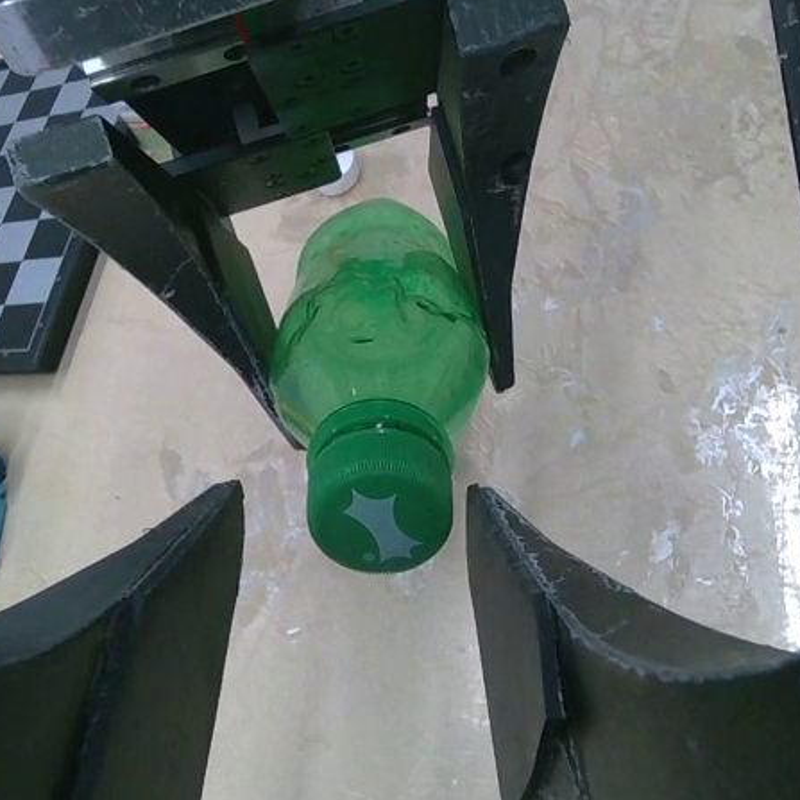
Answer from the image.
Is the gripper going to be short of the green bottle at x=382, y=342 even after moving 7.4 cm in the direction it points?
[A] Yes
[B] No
[B]
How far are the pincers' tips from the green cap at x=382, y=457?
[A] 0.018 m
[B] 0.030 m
[A]
